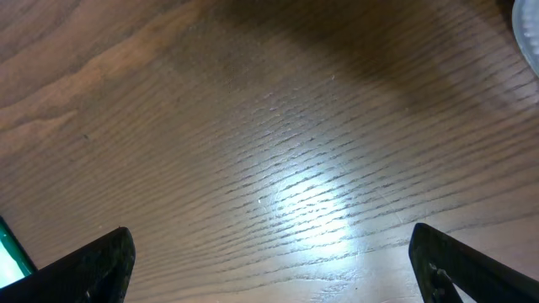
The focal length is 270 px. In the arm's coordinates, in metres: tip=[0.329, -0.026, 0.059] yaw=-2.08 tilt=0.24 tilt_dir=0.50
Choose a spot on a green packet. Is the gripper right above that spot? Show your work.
Green packet: pixel (18, 268)
Where the gripper would land: (292, 173)
Offset right in the picture ≈ -0.237 m
Offset up in the picture ≈ -0.109 m
Picture right, in the arm's axes = (cos(yaw), sin(yaw)) = (cos(-2.08), sin(-2.08)) = (-0.487, -0.873)
Picture up, in the arm's axes = (-sin(yaw), cos(yaw)) = (0.873, -0.487)
Move = offset right × picture right + offset up × picture up = -0.237 × (-0.487, -0.873) + (-0.109) × (0.873, -0.487) = (0.020, 0.260) m
New position = tip + move = (0.329, -0.026) + (0.020, 0.260) = (0.349, 0.234) m
Length of the move = √(0.020² + 0.260²) = 0.261 m
Lined up (within 0.02 m)? 0.261 ≥ 0.02, so no
